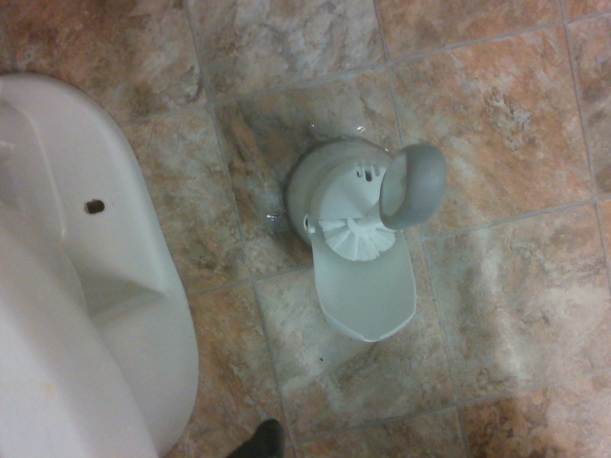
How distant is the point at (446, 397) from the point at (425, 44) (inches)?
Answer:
15.9 inches
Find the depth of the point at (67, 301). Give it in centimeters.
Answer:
31.9 centimeters
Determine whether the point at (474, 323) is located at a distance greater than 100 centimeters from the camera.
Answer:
no
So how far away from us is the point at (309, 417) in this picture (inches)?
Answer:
26.7 inches
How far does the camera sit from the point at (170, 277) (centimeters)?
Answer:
64.8 centimeters
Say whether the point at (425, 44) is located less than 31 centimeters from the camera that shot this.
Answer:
no
